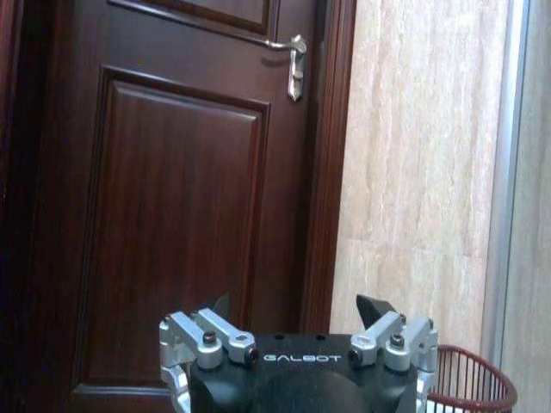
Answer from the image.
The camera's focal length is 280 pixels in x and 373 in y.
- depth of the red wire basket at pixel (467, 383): 775 millimetres
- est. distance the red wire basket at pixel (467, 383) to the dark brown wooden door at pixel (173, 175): 915 millimetres
